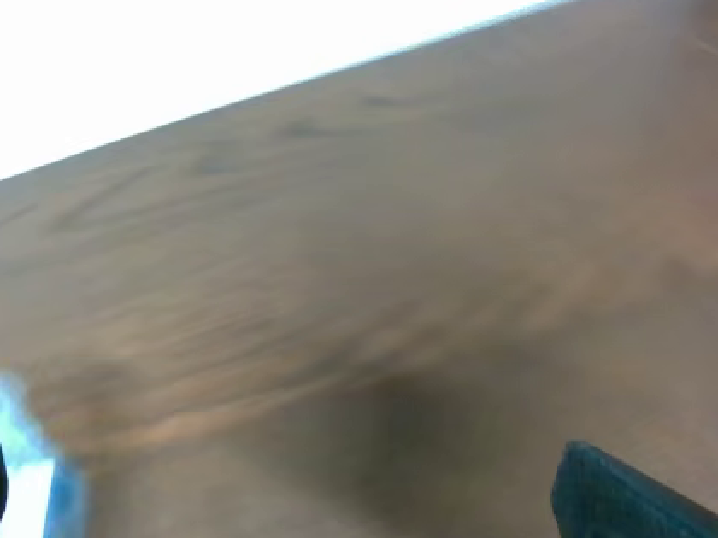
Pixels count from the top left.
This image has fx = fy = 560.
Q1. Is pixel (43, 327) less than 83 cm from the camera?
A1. yes

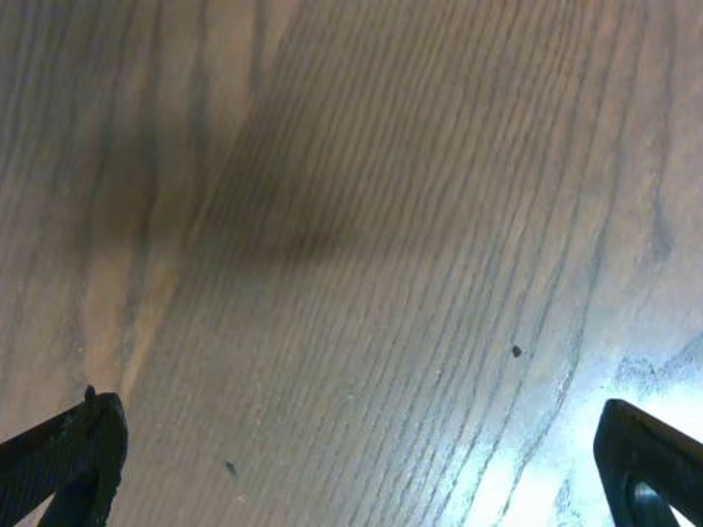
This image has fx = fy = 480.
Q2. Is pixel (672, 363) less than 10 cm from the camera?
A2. no

